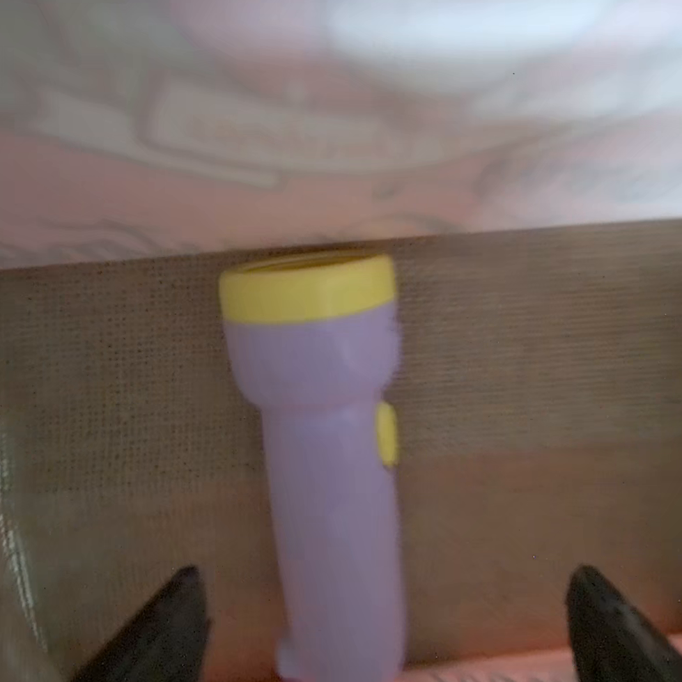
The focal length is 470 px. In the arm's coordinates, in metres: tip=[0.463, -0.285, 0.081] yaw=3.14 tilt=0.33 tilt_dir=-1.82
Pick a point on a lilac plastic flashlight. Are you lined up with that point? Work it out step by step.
Lilac plastic flashlight: at (307, 307)
Where the gripper would land: (372, 480)
Error right in the image ~ -0.016 m
Error up in the image ~ 0.049 m
Image right, in the arm's axes = (cos(yaw), sin(yaw)) = (cos(3.14), sin(3.14)) = (-1.000, 0.002)
Image up, in the arm's axes = (-sin(yaw), cos(yaw)) = (-0.002, -1.000)
Move = error right * image right + error up * image up = -0.016 * (-1.000, 0.002) + 0.049 * (-0.002, -1.000) = (0.016, -0.049) m
Goal = tip + move = (0.463, -0.285) + (0.016, -0.049) = (0.479, -0.334) m
Distance to move = sqrt(0.016**2 + (-0.049)**2) = 0.052 m
Lined up (within 0.02 m)? 0.052 >= 0.02, so no
